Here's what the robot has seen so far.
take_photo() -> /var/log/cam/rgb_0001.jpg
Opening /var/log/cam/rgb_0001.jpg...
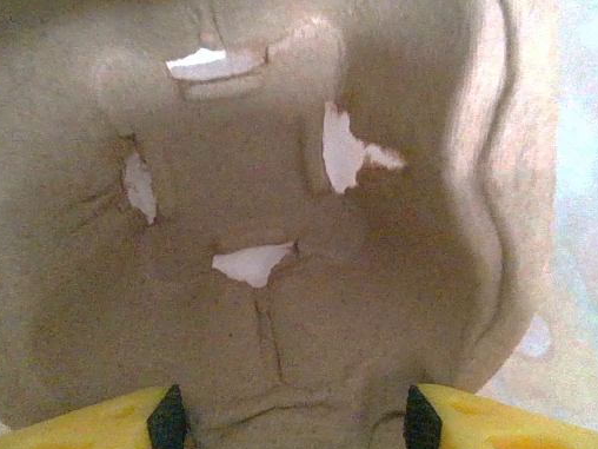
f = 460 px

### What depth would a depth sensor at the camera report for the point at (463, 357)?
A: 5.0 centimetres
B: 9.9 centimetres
B: 9.9 centimetres

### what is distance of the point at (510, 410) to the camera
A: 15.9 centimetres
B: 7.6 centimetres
B: 7.6 centimetres

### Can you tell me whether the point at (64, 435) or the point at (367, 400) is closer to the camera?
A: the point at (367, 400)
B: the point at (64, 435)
B: the point at (64, 435)

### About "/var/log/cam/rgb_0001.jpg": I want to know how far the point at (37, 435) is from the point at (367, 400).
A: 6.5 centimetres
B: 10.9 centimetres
A: 6.5 centimetres

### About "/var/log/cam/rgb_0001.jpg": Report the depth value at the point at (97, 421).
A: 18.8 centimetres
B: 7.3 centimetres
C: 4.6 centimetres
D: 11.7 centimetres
B: 7.3 centimetres

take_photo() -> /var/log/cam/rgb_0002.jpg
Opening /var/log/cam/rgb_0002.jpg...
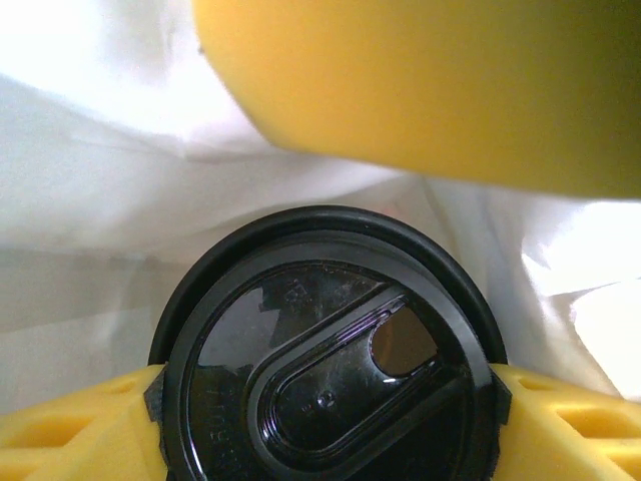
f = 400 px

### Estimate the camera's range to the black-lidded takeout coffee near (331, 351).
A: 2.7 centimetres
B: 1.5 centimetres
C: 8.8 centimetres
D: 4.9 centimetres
C: 8.8 centimetres

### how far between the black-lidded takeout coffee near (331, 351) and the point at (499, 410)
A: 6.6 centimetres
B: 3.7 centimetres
B: 3.7 centimetres

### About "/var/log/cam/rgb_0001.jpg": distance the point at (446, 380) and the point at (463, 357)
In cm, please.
0.6 centimetres.

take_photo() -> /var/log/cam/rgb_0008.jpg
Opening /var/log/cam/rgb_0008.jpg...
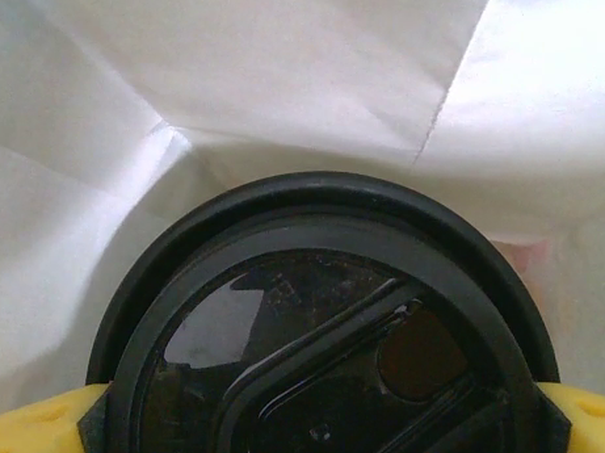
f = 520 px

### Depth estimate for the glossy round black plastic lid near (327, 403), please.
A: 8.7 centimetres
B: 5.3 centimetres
A: 8.7 centimetres

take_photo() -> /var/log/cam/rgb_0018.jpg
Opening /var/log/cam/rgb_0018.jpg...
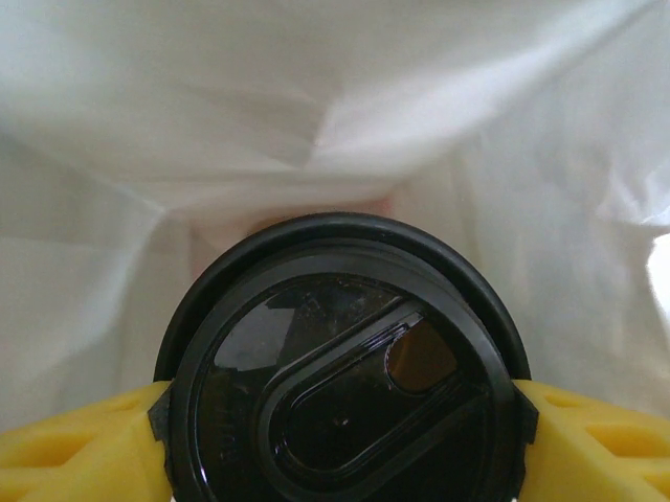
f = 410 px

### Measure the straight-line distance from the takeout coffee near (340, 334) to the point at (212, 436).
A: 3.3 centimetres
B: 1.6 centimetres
A: 3.3 centimetres

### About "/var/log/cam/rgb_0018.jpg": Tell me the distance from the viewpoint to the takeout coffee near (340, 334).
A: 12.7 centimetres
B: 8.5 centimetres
B: 8.5 centimetres

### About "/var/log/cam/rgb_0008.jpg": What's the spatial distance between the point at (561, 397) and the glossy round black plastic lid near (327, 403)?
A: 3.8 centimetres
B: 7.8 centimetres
A: 3.8 centimetres

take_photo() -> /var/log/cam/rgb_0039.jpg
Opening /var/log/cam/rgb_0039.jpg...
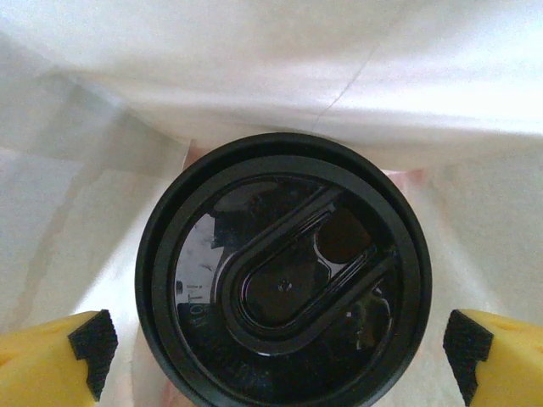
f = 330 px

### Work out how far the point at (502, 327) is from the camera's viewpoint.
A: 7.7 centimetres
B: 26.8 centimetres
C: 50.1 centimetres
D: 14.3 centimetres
A: 7.7 centimetres

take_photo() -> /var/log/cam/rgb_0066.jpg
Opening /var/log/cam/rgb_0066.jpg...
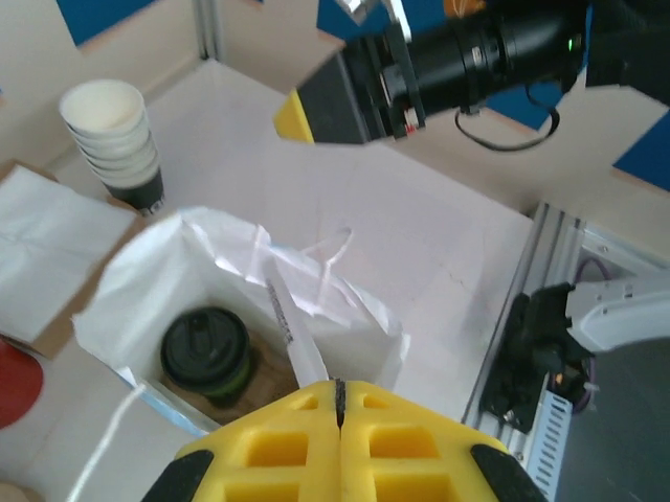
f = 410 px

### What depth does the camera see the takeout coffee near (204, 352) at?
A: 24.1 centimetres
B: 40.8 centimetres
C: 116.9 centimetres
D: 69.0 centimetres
B: 40.8 centimetres

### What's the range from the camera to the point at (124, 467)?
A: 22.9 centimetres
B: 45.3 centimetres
B: 45.3 centimetres

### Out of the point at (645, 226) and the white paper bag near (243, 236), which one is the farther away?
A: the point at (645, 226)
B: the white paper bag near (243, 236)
A: the point at (645, 226)

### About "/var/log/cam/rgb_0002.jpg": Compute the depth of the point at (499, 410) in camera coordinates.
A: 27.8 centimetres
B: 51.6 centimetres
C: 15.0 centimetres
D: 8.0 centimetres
D: 8.0 centimetres

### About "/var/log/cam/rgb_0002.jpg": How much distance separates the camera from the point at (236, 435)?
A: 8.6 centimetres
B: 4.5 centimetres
A: 8.6 centimetres

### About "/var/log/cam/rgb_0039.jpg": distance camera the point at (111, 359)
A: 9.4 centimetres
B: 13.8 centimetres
A: 9.4 centimetres

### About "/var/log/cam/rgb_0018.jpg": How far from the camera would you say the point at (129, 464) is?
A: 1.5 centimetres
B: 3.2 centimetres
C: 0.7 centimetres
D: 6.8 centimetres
D: 6.8 centimetres

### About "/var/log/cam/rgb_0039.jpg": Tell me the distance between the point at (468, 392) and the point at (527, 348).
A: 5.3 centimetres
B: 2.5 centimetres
B: 2.5 centimetres

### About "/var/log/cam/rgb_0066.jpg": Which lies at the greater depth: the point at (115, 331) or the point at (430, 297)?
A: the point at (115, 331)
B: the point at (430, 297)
B: the point at (430, 297)

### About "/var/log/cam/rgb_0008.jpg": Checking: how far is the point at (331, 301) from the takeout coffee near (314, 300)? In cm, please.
0.3 centimetres.

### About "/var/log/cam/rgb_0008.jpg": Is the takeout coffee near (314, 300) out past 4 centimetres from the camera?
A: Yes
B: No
A: Yes

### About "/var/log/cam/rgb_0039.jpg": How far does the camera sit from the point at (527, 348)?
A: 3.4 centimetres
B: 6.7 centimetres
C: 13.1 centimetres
B: 6.7 centimetres

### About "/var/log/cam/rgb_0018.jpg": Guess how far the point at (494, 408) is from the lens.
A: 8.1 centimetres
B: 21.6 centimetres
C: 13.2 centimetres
A: 8.1 centimetres

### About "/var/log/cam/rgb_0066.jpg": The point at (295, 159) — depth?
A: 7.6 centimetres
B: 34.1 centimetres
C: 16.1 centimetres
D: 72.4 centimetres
D: 72.4 centimetres

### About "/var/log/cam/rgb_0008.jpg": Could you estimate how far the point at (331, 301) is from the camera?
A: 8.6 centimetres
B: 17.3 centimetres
A: 8.6 centimetres

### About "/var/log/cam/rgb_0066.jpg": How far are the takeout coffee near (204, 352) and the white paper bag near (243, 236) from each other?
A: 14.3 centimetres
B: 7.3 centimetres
A: 14.3 centimetres

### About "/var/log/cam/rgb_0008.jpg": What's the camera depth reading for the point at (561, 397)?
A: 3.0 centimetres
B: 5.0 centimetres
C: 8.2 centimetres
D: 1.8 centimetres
C: 8.2 centimetres

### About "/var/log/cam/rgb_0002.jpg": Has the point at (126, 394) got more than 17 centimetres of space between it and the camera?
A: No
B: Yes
A: No

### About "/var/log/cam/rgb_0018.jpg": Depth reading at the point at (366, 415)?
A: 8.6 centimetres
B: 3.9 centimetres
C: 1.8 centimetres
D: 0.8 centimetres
A: 8.6 centimetres

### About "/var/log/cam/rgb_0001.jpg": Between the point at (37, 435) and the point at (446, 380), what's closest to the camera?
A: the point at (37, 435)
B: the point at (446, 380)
A: the point at (37, 435)

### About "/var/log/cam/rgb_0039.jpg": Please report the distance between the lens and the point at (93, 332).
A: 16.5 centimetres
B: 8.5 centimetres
B: 8.5 centimetres

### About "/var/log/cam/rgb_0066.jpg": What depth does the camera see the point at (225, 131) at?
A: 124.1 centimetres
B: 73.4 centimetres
B: 73.4 centimetres

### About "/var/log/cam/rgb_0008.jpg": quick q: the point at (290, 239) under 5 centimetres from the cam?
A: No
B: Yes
A: No

